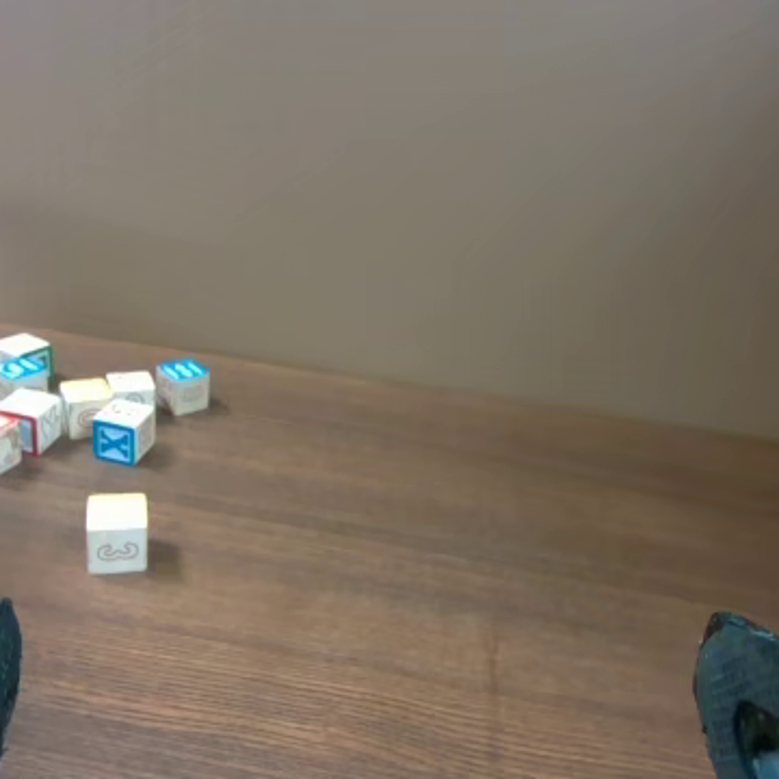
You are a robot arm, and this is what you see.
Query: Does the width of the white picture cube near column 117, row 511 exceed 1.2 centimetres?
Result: yes
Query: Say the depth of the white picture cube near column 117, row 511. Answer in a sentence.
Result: It's about 36.7 centimetres away.
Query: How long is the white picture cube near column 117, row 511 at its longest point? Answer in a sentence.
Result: It's 4.0 centimetres long.
